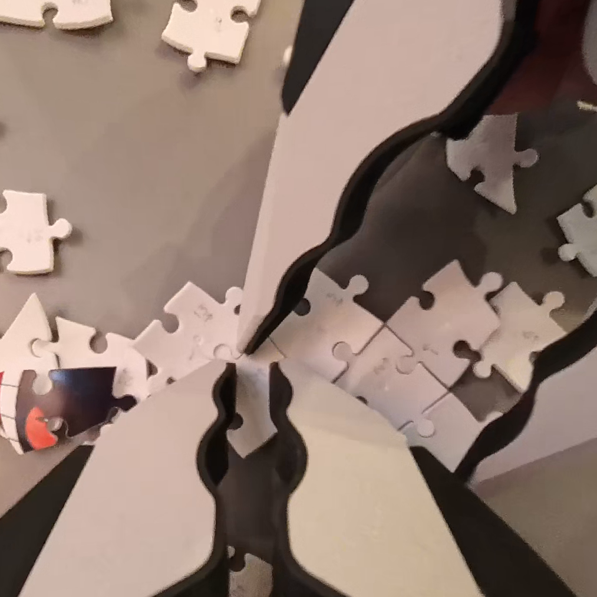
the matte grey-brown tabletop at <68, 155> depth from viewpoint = 15.3 cm
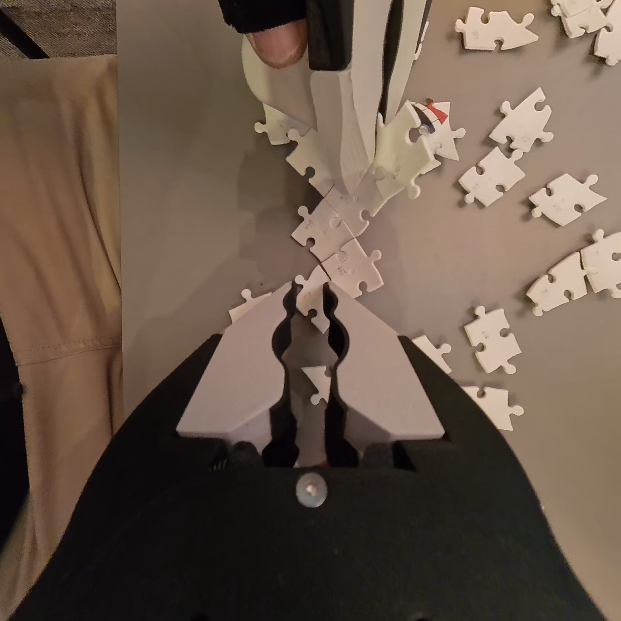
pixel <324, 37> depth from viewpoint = 7.7 cm
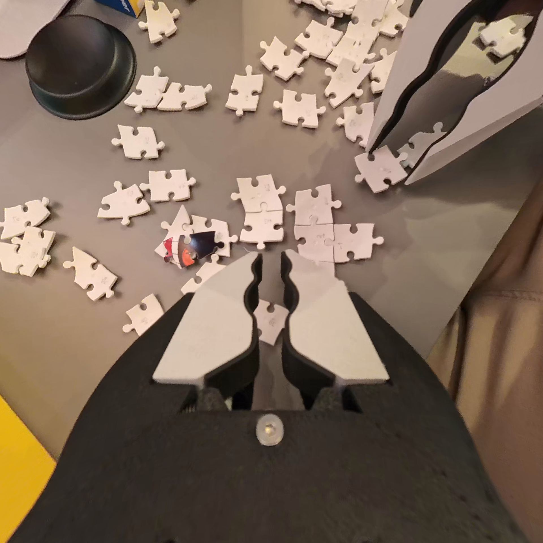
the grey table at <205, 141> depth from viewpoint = 18.1 cm
